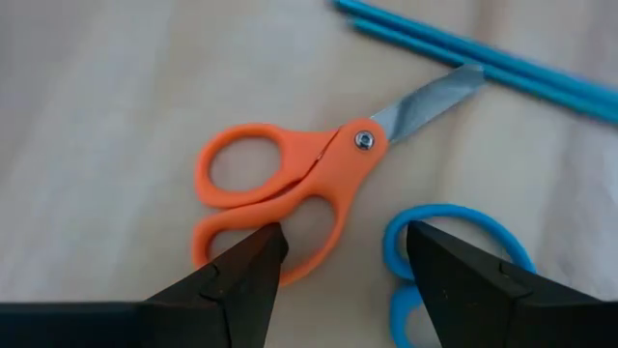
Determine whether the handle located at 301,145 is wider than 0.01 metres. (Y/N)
Y
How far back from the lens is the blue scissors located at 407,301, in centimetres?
Maybe 10.0 centimetres.
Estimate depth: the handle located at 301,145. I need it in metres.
That's 0.100 metres.
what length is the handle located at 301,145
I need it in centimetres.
I'd guess 3.8 centimetres.
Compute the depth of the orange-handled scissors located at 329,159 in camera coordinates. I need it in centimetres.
Estimated at 9.9 centimetres.
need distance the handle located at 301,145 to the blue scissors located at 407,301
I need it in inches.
It comes to 2.4 inches.
